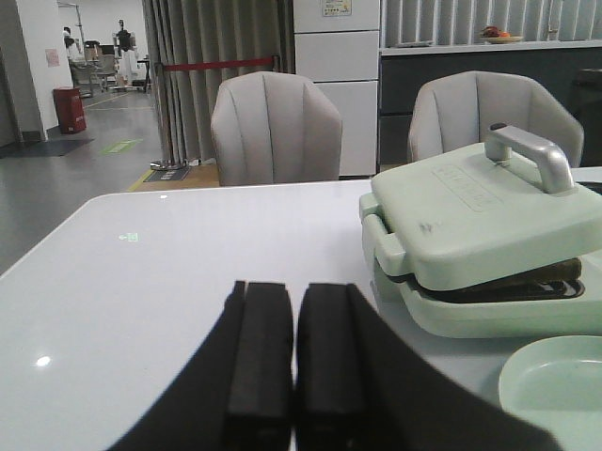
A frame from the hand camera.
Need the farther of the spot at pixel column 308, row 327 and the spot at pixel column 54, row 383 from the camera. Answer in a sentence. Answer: When the spot at pixel column 308, row 327 and the spot at pixel column 54, row 383 are compared by camera distance, the farther is the spot at pixel column 54, row 383.
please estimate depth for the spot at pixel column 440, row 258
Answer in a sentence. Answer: Measured from the camera, the spot at pixel column 440, row 258 is 372mm away.
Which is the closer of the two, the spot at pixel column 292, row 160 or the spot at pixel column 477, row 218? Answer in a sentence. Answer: Between the spot at pixel column 477, row 218 and the spot at pixel column 292, row 160, the nearer to the camera turns out to be the spot at pixel column 477, row 218.
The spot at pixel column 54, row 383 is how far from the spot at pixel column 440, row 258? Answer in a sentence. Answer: The distance of the spot at pixel column 440, row 258 from the spot at pixel column 54, row 383 is about 340mm.
